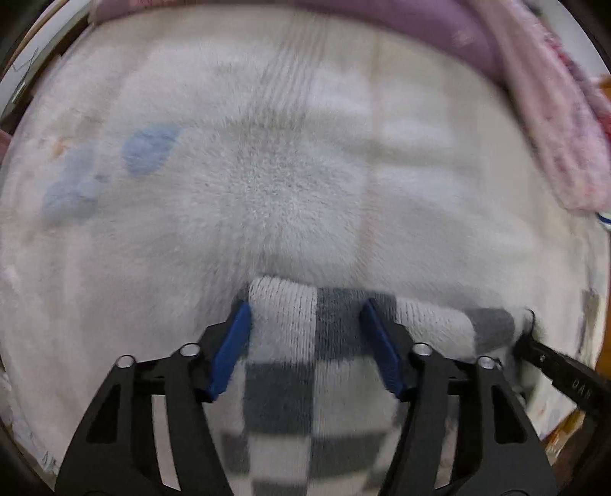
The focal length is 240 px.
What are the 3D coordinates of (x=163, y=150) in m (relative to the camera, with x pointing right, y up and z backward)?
(-0.124, 0.084, -0.165)

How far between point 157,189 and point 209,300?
102mm

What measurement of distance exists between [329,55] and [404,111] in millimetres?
105

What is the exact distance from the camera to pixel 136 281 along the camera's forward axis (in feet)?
0.52

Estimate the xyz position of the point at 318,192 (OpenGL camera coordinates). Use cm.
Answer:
(1.0, 4.3, -18.2)

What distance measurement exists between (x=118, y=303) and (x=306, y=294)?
168 mm

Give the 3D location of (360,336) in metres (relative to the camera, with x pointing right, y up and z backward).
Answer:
(0.029, -0.047, -0.115)

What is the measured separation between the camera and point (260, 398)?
0.10 m

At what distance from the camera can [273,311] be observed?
0.369 ft

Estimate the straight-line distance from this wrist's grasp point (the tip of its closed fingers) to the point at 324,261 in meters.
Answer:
0.06

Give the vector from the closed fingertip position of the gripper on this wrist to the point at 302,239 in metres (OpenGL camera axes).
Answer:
(-0.002, 0.041, -0.047)

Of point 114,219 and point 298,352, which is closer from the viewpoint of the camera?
point 298,352

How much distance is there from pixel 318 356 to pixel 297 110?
19.4 centimetres

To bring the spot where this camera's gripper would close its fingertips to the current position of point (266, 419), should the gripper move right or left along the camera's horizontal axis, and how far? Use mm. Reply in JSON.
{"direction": "left", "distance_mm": 21}

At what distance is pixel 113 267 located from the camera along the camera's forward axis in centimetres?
15.3

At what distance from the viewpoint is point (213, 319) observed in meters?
0.17

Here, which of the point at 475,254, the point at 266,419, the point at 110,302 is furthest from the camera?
the point at 475,254

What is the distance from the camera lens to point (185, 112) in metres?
0.17

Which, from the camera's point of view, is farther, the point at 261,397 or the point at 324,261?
the point at 324,261

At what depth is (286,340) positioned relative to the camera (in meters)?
0.11

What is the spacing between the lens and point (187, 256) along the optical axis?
16.6 centimetres

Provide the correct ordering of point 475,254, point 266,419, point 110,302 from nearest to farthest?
point 266,419
point 110,302
point 475,254

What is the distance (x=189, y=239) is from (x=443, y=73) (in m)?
0.38

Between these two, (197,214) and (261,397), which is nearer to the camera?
(261,397)

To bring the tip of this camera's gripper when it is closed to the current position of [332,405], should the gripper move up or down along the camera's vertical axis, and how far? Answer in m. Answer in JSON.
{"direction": "down", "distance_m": 0.051}

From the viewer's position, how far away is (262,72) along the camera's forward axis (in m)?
0.18

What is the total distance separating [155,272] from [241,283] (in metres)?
0.07
